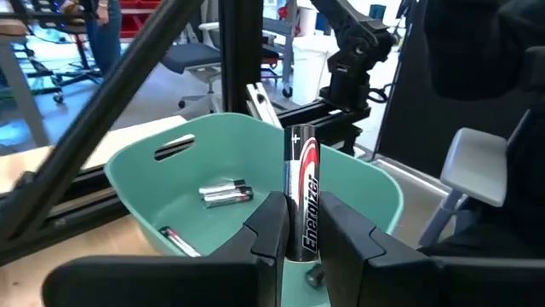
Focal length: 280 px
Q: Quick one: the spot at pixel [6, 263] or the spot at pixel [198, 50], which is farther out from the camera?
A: The spot at pixel [198, 50].
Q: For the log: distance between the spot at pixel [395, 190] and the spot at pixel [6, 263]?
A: About 30.7 centimeters.
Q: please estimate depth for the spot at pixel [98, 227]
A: About 25.4 centimeters.
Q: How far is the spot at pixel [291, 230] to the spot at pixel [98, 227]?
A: About 23.8 centimeters.
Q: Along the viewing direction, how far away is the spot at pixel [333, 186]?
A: About 24.8 centimeters.
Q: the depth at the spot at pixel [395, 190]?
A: About 20.2 centimeters.
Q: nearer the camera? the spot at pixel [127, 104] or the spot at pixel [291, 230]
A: The spot at pixel [291, 230].
